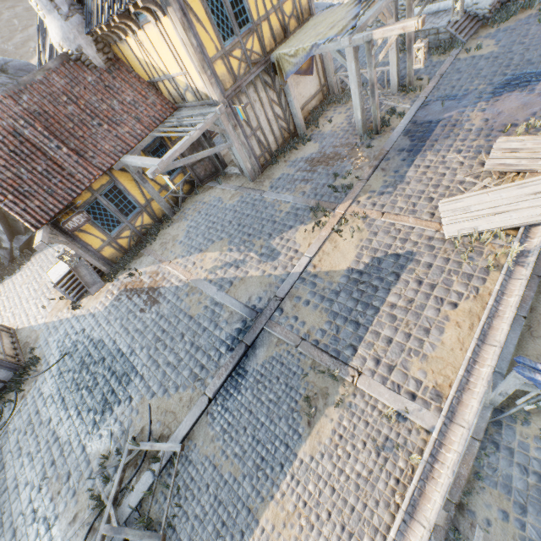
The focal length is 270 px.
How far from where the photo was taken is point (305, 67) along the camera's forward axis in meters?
10.7

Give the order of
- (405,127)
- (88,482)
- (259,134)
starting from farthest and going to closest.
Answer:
1. (259,134)
2. (405,127)
3. (88,482)

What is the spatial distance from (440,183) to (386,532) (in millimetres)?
7572

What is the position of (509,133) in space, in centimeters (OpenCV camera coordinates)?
(647, -370, 733)

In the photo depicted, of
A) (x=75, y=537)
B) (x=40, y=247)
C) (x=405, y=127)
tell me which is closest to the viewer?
(x=75, y=537)

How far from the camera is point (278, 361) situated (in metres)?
6.11

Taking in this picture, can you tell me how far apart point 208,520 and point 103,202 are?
997cm

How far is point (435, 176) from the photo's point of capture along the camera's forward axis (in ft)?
24.5

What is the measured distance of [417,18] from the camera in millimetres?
6645

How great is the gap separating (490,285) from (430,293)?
1.05 m

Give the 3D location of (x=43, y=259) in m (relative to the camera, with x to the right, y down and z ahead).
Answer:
(-12.12, -0.61, 14.45)

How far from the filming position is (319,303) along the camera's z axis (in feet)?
21.4

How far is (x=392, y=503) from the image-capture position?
13.5 ft

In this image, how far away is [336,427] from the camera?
495 cm

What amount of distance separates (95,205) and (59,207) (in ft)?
3.86

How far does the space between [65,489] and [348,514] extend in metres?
6.42

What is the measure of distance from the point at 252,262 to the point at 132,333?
172 inches

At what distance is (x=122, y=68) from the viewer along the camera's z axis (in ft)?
33.0

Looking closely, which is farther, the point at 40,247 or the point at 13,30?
the point at 13,30

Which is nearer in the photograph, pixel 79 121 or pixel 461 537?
pixel 461 537

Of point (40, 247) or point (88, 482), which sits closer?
point (88, 482)

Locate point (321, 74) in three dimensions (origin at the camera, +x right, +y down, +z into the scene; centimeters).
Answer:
(223, -852, 1178)

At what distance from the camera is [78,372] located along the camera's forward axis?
27.4 feet
